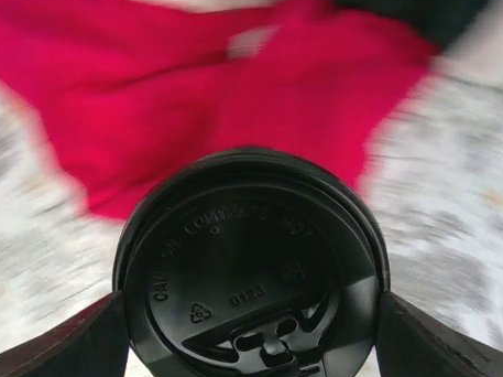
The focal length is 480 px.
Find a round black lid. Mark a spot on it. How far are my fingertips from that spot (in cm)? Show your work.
Where the fingertips would meet: at (251, 303), depth ≈ 14.9 cm
Round black lid: at (251, 264), depth ≈ 14.1 cm
Forward = object depth - fingertip depth = 14.1 - 14.9 = -0.8 cm
Right of the fingertips ≈ 0.0 cm
Down from the fingertips ≈ -1.3 cm
Total distance = √(forward² + right² + down²) = √((-0.8)² + 0.0² + (-1.3)²) = 1.5 cm
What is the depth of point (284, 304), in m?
0.144
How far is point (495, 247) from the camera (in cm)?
40.0
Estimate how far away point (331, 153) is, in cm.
33.8
